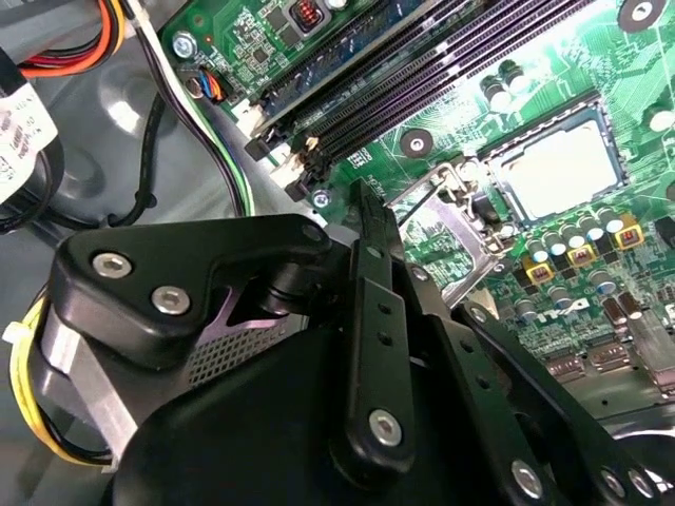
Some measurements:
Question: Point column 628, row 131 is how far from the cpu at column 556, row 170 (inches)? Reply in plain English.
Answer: That's roughly 1.1 in.

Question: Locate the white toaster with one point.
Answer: I can't see the white toaster here.

